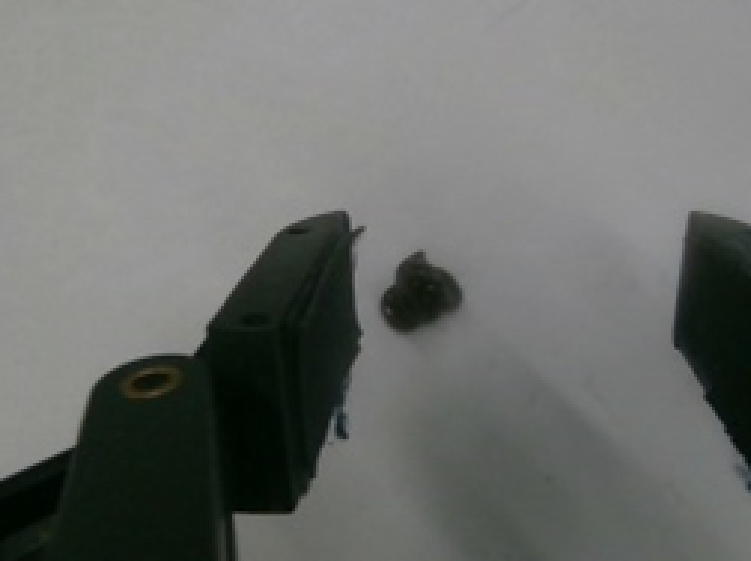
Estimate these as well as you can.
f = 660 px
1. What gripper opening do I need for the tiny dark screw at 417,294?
about 1.6 cm
